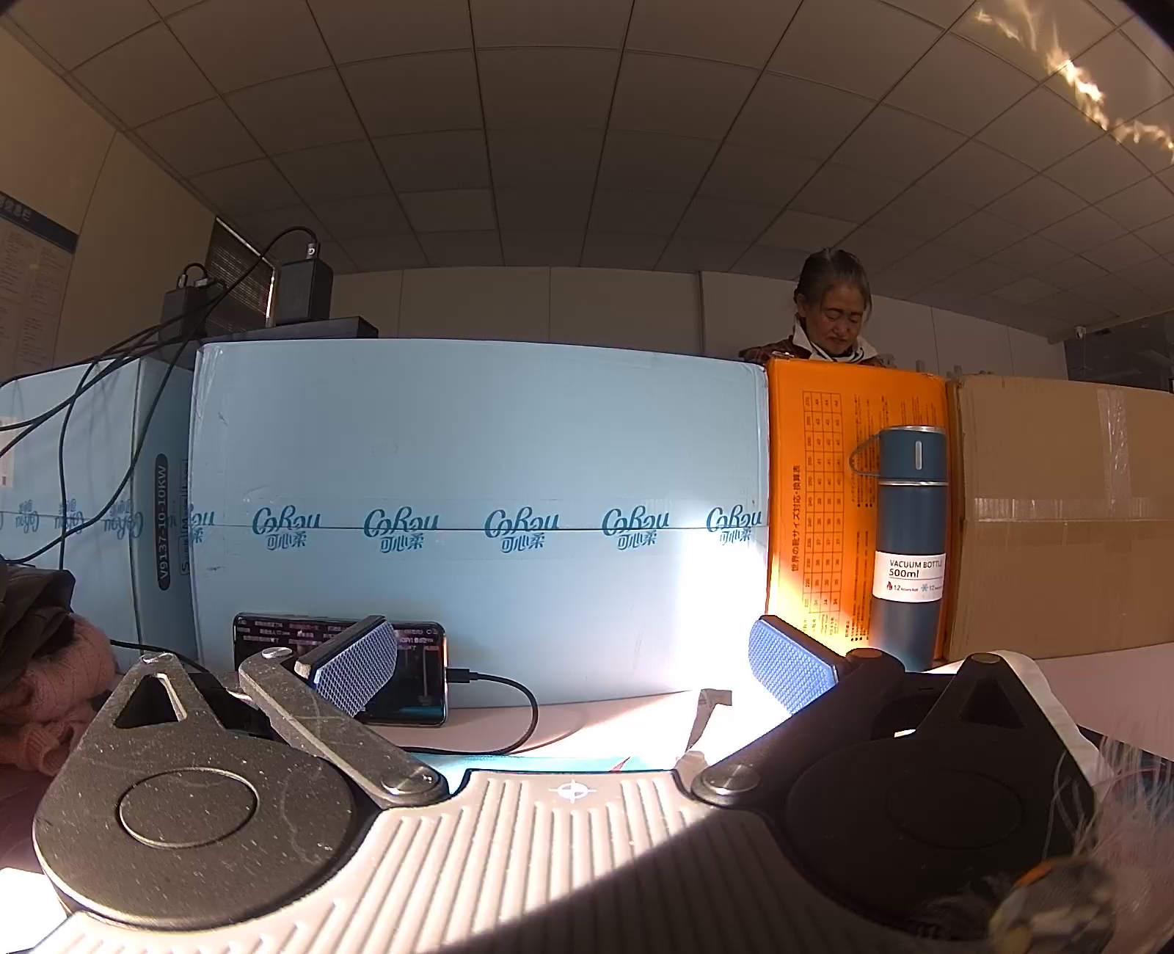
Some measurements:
I'm wondering how far the phone seen at column 413, row 697 is from the dark vacuum bottle seen at column 910, row 494.
1. 73 cm
2. 40 cm
=> 2
Compute the norm of the vector from the light blue box seen at column 560, row 505 to the white garment seen at column 808, row 346.
1. 181 cm
2. 50 cm
3. 95 cm
=> 3
For the light blue box seen at column 560, row 505, is its width over 40 cm?
1. No
2. Yes
=> 1
From the camera, how far is the dark vacuum bottle seen at column 910, row 494?
1. 19 cm
2. 37 cm
=> 2
